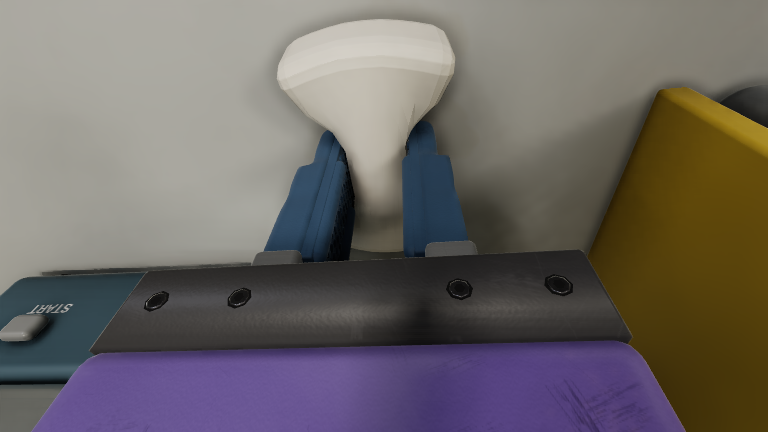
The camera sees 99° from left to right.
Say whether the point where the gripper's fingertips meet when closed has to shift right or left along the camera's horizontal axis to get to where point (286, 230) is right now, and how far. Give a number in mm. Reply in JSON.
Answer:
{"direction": "left", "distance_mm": 26}

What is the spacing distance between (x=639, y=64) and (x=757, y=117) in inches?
1.70

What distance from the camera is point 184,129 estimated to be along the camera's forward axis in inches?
6.00

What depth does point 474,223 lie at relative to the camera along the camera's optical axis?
0.601 ft

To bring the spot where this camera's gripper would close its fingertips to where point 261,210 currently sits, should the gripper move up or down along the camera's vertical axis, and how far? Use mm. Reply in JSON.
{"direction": "down", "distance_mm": 26}

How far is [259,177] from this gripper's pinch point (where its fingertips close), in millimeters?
65

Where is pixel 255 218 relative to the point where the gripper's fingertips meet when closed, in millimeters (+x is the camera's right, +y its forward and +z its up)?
(-71, 35, -30)

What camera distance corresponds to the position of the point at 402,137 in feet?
0.410

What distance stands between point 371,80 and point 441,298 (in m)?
0.075

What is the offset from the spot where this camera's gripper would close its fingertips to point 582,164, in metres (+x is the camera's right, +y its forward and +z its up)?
(0.096, 0.007, -0.004)

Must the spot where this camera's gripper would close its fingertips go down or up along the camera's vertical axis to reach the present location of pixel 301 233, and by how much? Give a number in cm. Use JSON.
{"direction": "down", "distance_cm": 3.4}

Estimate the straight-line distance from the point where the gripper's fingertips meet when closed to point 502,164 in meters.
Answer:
0.059

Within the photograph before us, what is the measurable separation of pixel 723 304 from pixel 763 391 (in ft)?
0.084

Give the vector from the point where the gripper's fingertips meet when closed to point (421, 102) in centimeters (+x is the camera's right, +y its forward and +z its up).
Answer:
(1.5, -3.7, 1.0)

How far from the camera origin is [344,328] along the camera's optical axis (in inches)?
2.29

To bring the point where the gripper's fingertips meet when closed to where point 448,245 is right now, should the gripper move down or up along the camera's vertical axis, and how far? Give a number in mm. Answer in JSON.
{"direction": "down", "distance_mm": 36}

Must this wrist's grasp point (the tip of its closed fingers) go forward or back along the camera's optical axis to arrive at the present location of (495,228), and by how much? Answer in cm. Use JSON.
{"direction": "forward", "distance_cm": 3.4}

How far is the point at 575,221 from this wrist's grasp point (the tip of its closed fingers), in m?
0.115

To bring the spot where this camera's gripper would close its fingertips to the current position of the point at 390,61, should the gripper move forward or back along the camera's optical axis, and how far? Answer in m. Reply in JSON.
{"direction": "back", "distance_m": 0.049}

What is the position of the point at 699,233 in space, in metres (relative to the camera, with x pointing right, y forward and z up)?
(0.112, 0.117, -0.006)
